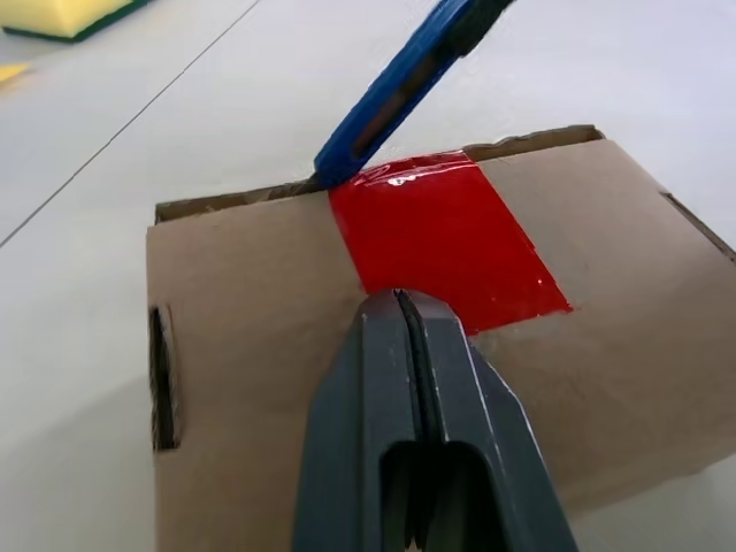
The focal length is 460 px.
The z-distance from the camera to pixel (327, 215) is 127 mm.
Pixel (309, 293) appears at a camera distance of 110 mm.
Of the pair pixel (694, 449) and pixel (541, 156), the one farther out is pixel (541, 156).
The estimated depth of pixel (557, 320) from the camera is 107 mm.
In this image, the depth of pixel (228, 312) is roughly 108 mm.
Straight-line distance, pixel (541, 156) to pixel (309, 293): 90 mm.
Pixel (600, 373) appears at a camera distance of 99 mm.
